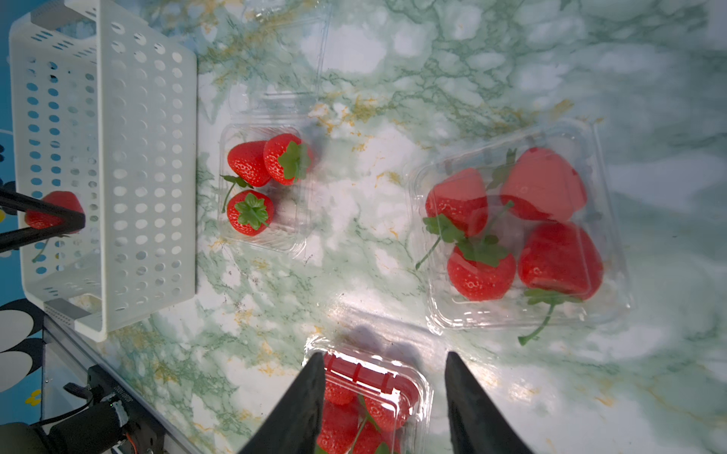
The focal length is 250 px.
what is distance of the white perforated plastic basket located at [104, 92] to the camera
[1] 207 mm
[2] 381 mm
1
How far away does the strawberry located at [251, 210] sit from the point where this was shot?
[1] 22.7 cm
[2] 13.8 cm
1
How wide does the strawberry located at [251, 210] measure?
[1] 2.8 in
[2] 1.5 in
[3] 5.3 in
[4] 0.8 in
2
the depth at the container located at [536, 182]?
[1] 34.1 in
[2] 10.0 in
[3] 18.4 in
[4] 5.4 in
4
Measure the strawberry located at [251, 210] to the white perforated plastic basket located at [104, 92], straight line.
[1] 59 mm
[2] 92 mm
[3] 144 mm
3
